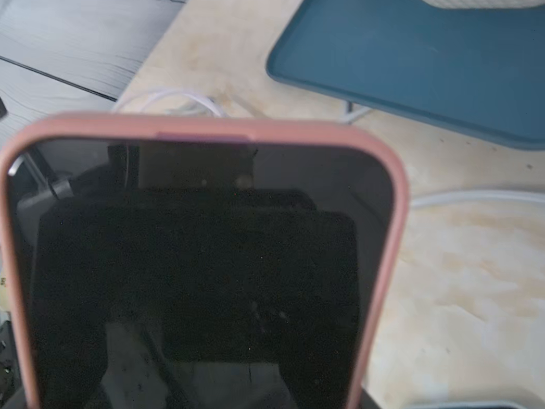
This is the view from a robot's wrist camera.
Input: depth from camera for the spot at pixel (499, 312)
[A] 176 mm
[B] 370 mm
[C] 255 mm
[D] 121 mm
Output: [C] 255 mm
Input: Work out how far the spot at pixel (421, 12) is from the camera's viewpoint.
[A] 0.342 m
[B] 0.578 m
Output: [A] 0.342 m
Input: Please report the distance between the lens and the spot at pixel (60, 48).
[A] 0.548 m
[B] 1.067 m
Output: [A] 0.548 m
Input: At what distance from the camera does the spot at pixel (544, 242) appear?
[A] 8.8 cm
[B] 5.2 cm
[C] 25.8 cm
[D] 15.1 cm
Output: [C] 25.8 cm
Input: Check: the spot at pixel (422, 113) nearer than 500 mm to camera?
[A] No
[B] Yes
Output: [B] Yes
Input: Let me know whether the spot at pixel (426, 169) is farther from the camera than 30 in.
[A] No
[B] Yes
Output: [A] No
